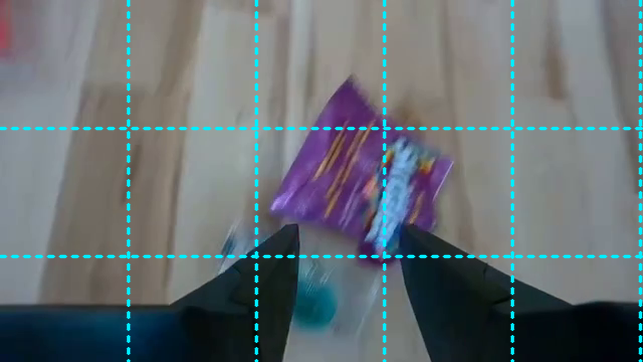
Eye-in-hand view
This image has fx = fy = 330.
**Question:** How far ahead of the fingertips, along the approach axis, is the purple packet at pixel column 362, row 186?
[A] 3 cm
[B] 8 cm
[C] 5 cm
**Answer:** C

